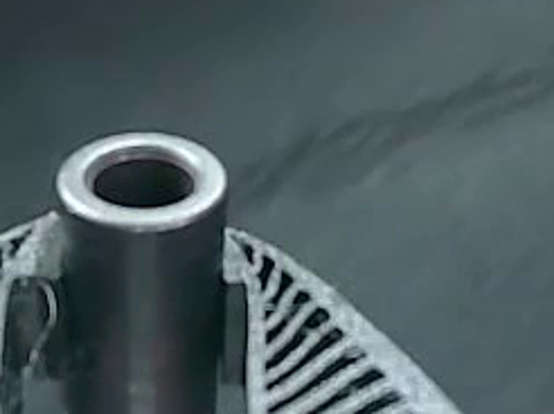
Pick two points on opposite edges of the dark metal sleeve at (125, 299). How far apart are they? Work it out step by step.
Actual span ≈ 2.0 cm
Opposite edges: (61, 299), (224, 299)
Span in the image = 224 − 61 = 163 px
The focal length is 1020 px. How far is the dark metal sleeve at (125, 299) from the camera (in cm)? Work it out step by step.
Distance = focal length × actual span ÷ span in the image = 1020 × 2.0 ÷ 163 = 12.5 cm
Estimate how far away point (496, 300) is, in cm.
33.0
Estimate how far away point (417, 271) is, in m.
0.338
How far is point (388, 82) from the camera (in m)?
0.389
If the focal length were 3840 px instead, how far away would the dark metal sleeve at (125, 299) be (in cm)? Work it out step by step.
Distance = focal length × actual span ÷ span in the image = 3840 × 2.0 ÷ 163 = 47.1 cm
